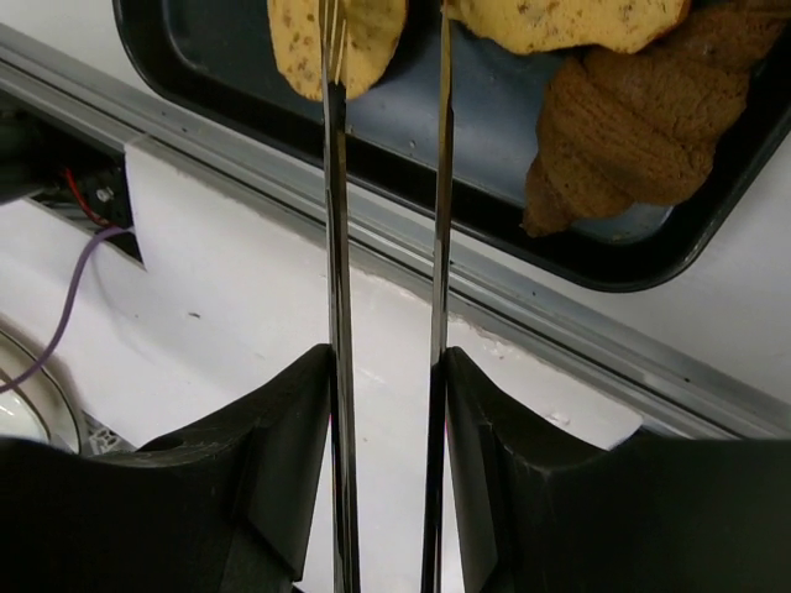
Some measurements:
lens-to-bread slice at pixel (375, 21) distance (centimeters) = 20.1
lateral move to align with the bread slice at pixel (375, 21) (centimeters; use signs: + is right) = -0.8
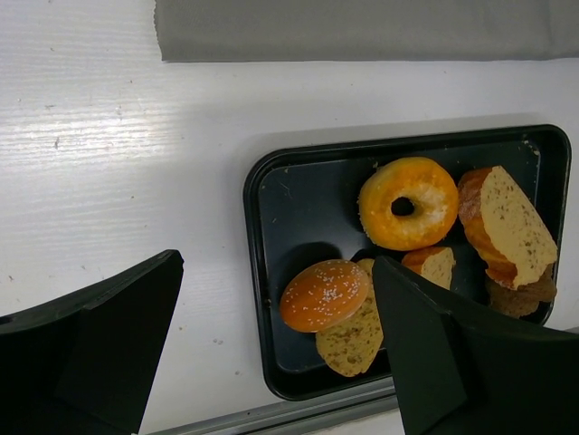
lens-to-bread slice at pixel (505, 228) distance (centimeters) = 32.4
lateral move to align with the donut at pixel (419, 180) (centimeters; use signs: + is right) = 11.6
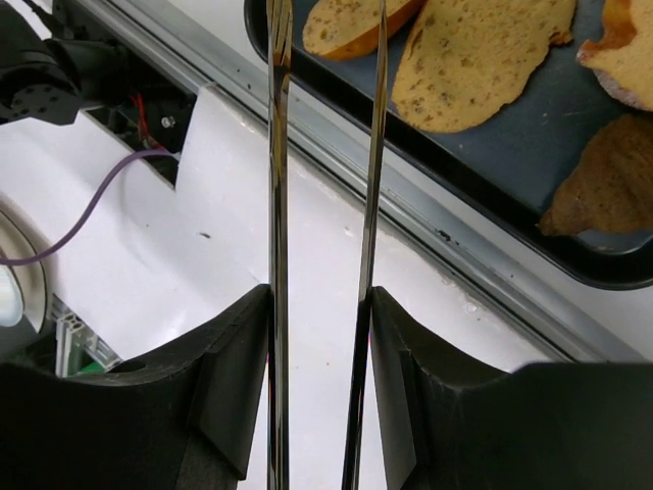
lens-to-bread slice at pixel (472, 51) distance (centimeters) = 23.2
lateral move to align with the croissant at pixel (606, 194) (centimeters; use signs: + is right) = 15.3
